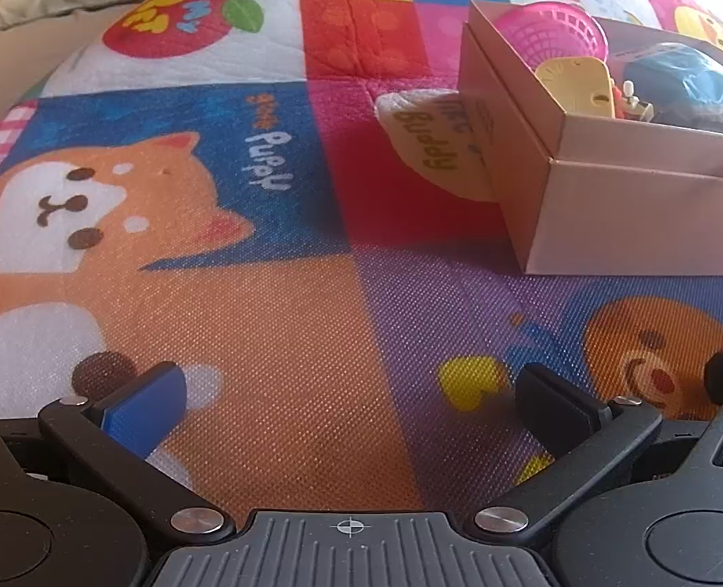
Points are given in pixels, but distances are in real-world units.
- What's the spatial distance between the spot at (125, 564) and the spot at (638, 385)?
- Close to 16.1 cm.
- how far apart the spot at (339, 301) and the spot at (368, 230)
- That's roughly 4.5 cm.
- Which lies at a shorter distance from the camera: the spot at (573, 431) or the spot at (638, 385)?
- The spot at (573, 431) is the nearer one.
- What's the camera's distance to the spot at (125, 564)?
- About 5.2 cm.
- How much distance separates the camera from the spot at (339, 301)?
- I'd say 18.6 cm.
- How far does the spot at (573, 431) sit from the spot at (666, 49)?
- ~26.7 cm
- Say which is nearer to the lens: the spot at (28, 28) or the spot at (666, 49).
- That's the spot at (666, 49).
